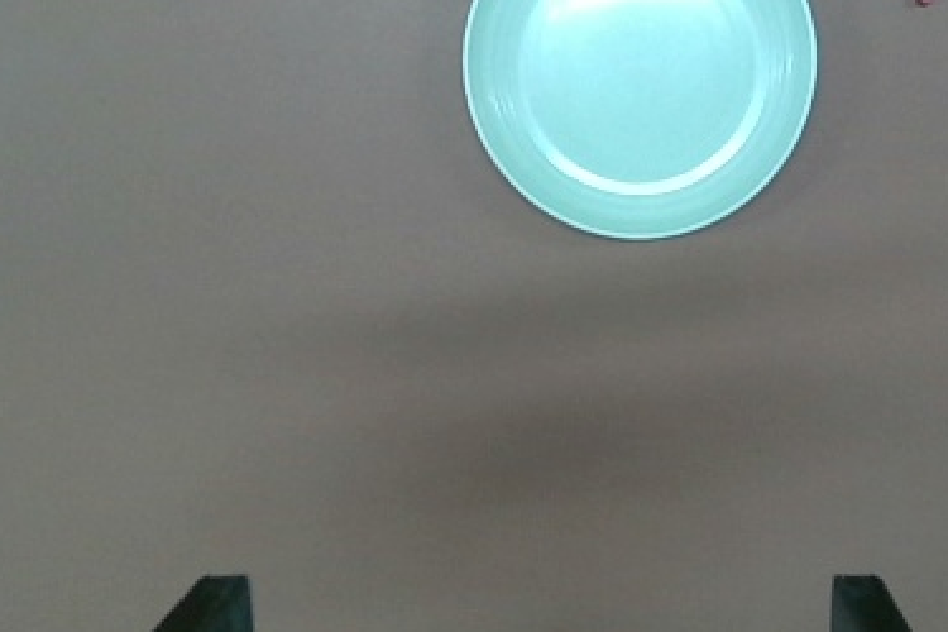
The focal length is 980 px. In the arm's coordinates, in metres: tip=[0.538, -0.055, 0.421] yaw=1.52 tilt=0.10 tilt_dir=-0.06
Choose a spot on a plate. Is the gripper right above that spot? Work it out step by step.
Plate: at (640, 44)
Where the gripper would land: (589, 202)
Gap right in the image: about 0.031 m
Gap up in the image: about 0.090 m
Image right, in the arm's axes = (cos(yaw), sin(yaw)) = (cos(1.52), sin(1.52)) = (0.051, 0.999)
Image up, in the arm's axes = (-sin(yaw), cos(yaw)) = (-0.999, 0.051)
Move = gap right * image right + gap up * image up = 0.031 * (0.051, 0.999) + 0.090 * (-0.999, 0.051) = (-0.088, 0.036) m
Goal = tip + move = (0.538, -0.055) + (-0.088, 0.036) = (0.450, -0.019) m
Length of the move = sqrt((-0.088)^2 + 0.036^2) = 0.095 m
Lined up (within 0.02 m)? 0.095 >= 0.02, so no
